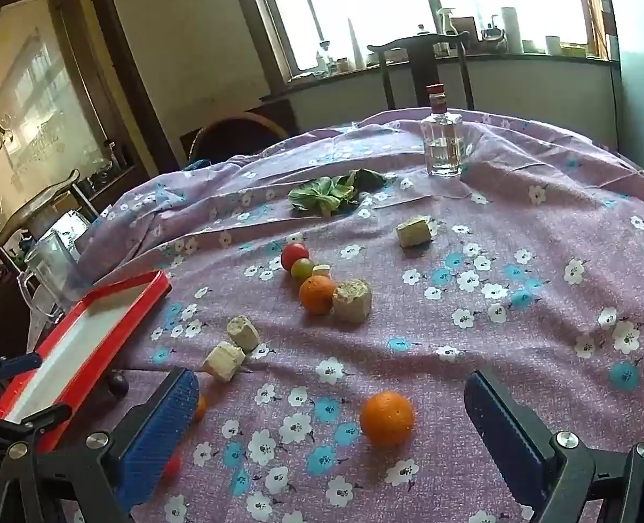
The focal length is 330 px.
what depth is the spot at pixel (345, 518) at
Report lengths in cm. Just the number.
16.0
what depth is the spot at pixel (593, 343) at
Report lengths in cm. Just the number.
18.3
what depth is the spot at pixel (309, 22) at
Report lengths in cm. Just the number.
140.6
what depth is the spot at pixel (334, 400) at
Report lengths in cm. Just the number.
23.5
